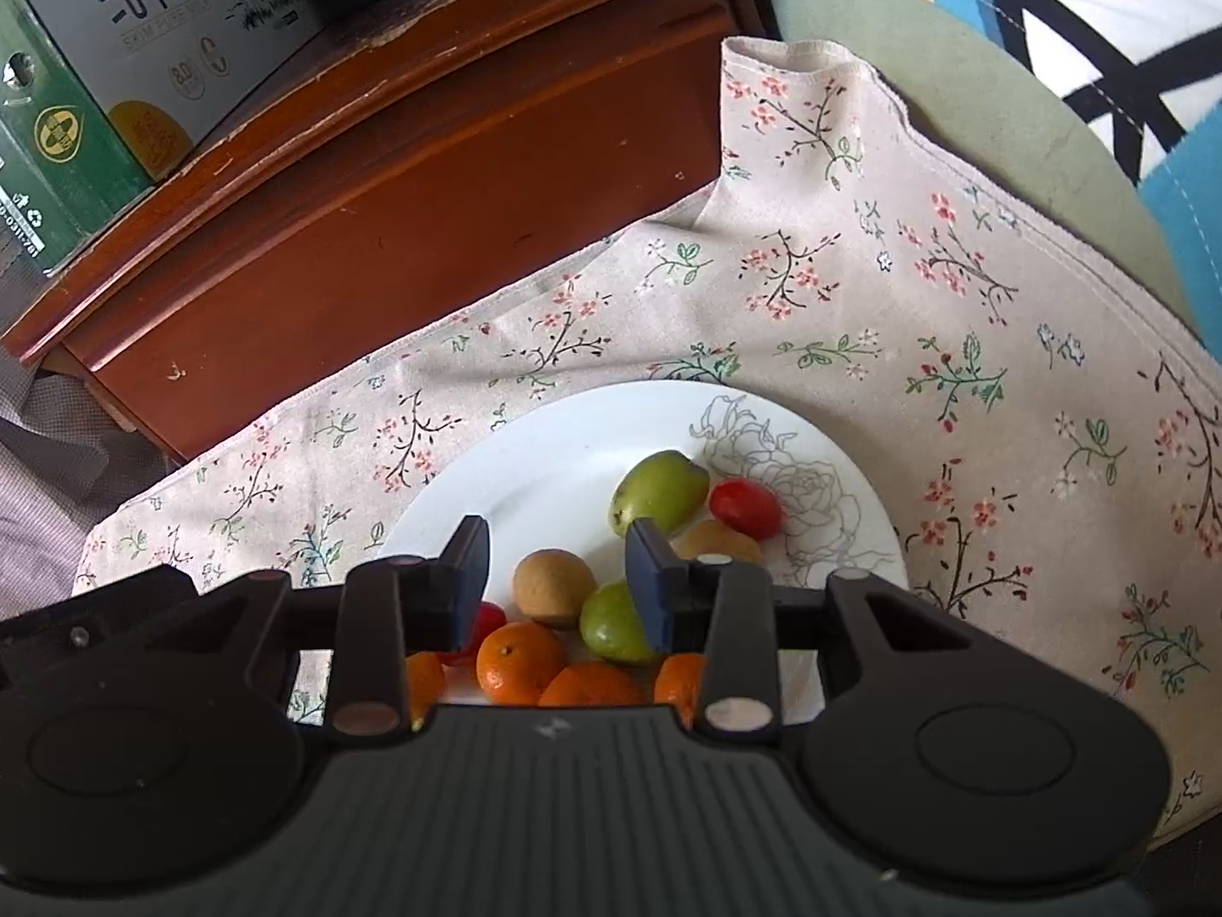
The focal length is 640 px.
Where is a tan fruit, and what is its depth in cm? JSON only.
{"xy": [552, 584], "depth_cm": 20.3}
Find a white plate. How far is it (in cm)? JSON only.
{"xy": [542, 481], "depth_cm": 26.0}
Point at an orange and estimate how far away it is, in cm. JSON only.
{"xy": [585, 684], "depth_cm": 17.3}
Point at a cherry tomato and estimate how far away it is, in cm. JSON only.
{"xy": [741, 504], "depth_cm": 19.9}
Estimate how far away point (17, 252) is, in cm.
49.4
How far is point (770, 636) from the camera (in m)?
0.072
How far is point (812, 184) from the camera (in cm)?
27.0
